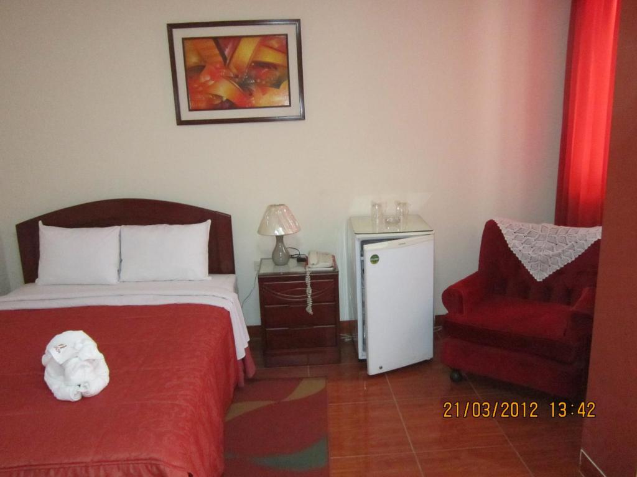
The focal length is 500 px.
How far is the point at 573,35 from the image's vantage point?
3.14 m

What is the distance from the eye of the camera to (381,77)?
331 cm

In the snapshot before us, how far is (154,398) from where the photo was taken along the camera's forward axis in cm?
188

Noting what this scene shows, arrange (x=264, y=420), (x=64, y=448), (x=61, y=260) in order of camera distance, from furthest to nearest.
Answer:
(x=61, y=260), (x=264, y=420), (x=64, y=448)

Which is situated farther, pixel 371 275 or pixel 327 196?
pixel 327 196

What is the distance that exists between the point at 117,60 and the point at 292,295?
1.90 m

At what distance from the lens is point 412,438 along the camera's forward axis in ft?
8.06

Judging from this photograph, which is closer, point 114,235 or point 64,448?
point 64,448

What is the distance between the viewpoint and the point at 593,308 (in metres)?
2.40

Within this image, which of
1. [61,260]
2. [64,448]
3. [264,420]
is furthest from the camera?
[61,260]

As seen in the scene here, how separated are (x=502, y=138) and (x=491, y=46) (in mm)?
606

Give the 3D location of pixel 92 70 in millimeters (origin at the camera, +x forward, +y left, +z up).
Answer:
(3262, 1468, 1093)

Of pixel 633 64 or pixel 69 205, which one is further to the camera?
pixel 69 205

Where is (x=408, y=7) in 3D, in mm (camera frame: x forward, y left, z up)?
(3215, -575, 1483)

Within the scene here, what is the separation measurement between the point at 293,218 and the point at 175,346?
121 centimetres

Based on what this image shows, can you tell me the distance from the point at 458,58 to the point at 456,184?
83 cm

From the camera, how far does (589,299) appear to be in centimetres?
251

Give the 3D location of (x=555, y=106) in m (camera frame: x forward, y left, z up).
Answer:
(3.38, -1.60, 0.89)

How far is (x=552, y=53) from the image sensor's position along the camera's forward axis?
3.30 meters

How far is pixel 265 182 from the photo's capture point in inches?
135

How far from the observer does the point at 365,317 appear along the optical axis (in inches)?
119

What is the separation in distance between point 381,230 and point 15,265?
2574 millimetres

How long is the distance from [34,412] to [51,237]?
5.45 ft
